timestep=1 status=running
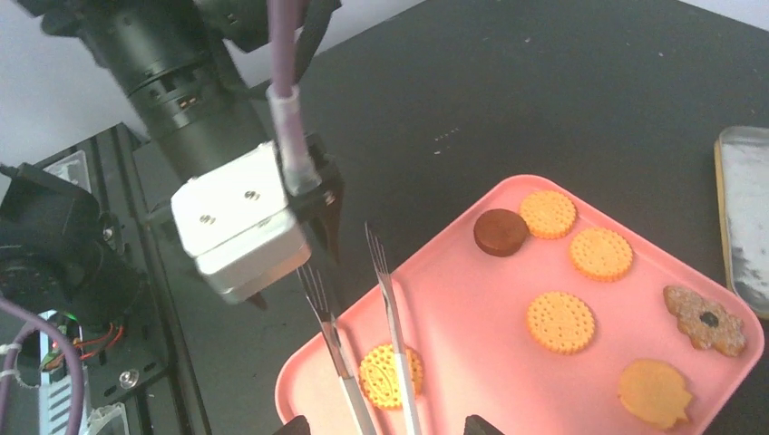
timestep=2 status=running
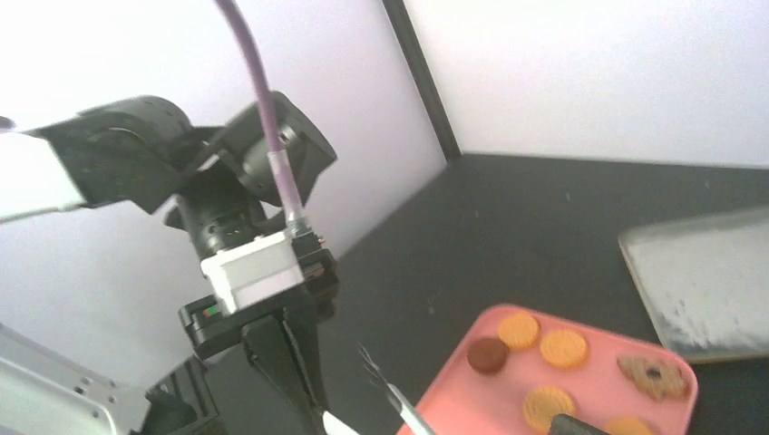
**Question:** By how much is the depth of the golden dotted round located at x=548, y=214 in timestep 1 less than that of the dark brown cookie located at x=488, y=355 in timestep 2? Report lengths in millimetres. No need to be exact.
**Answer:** 92

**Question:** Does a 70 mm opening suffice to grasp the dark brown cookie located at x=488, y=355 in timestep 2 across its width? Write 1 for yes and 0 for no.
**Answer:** 1

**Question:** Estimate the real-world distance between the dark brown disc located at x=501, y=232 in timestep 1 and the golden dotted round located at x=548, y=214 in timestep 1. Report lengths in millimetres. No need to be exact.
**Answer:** 47

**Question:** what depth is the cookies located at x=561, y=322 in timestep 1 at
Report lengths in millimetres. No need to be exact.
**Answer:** 291

